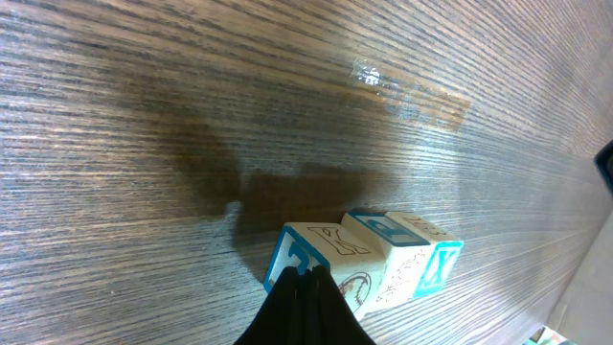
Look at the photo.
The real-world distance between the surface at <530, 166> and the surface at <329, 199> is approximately 21.9 cm.
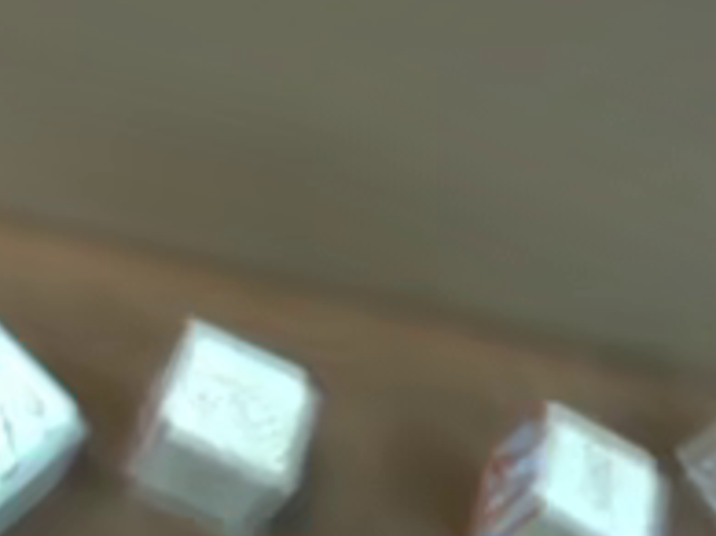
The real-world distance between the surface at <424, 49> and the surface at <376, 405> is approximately 10.1 cm.
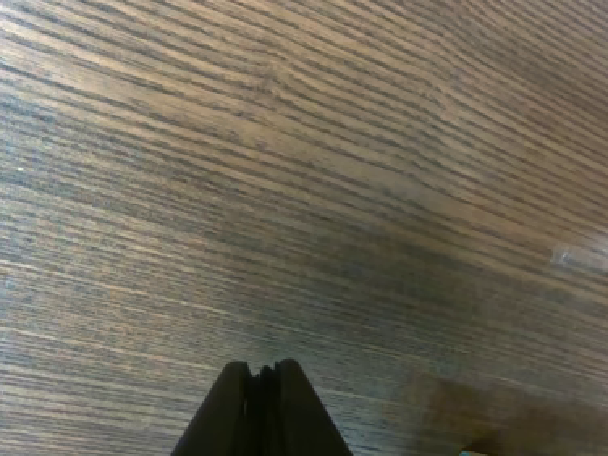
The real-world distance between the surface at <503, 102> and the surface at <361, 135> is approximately 4.4 cm.
